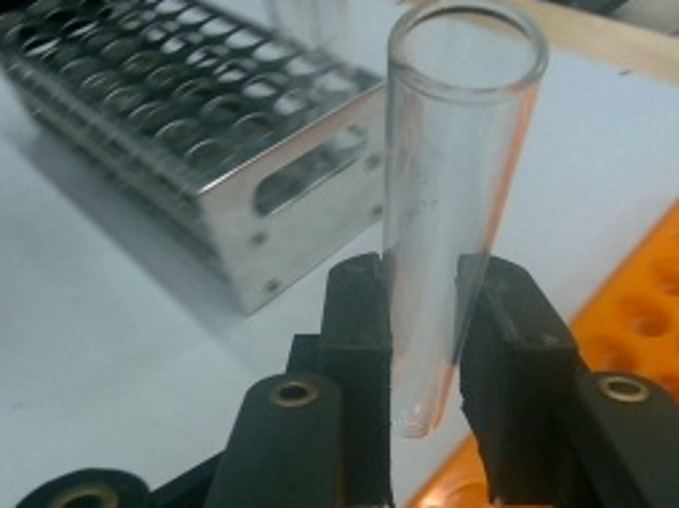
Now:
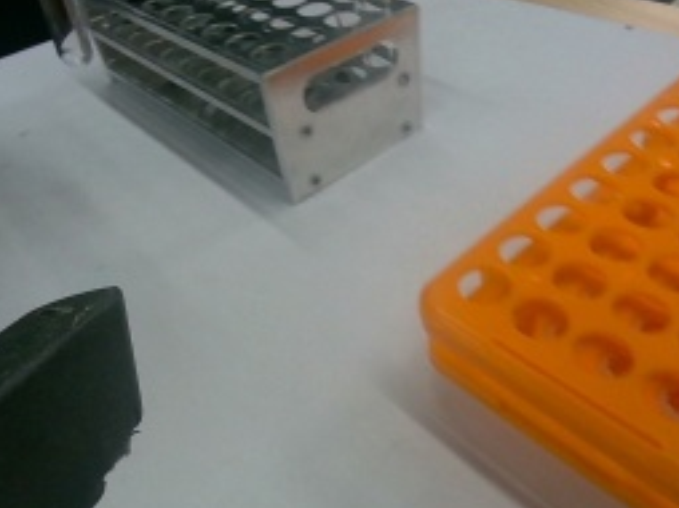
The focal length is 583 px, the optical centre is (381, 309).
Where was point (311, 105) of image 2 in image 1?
[263, 207]
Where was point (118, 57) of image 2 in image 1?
[43, 114]
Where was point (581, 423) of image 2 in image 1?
out of view
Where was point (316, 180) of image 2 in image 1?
[274, 286]
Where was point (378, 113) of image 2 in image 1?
[344, 202]
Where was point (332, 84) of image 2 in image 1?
[290, 171]
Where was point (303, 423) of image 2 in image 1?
out of view
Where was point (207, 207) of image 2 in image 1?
[145, 316]
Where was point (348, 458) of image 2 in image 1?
out of view
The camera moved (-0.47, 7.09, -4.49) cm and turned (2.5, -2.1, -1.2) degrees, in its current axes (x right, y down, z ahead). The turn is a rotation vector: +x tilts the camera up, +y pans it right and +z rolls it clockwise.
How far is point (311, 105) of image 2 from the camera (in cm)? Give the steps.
Match in image 1: (263, 207)
Lens distortion: small
Corrected for the turn = (263, 207) rotated by (-2.5, 2.1, 1.2) degrees = (288, 231)
Parallax in y = 231 − 105 = 126 px
Pixels from centre = 231 − 309 = -78 px
Depth = (focal length × move down − pixels from centre × move ahead) ÷ parallax = (583 × 7.09 − (-78) × (-4.49)) ÷ 126 = (4133.47 − 350.22) ÷ 126 = 3783.25 ÷ 126 = 30.0 cm
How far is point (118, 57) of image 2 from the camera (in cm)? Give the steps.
Match in image 1: (43, 114)
Lens distortion: small
Corrected for the turn = (43, 114) rotated by (-2.5, 2.1, 1.2) degrees = (79, 139)
Parallax in y = 139 − 57 = 82 px
Pixels from centre = 139 − 309 = -170 px
Depth = (focal length × move down − pixels from centre × move ahead) ÷ parallax = (583 × 7.09 − (-170) × (-4.49)) ÷ 82 = (4133.47 − 763.3) ÷ 82 = 3370.17 ÷ 82 = 41.1 cm
